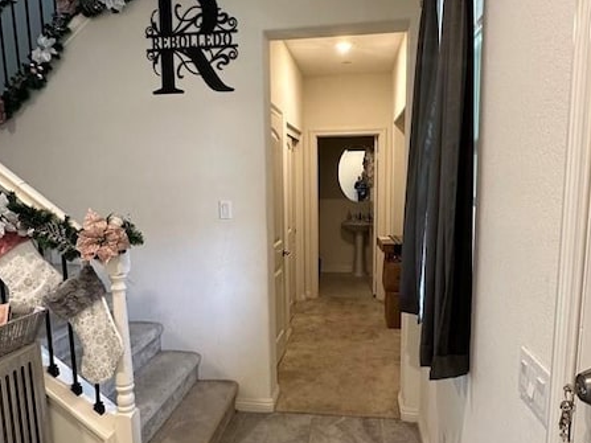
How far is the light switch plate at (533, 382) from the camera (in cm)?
95.5
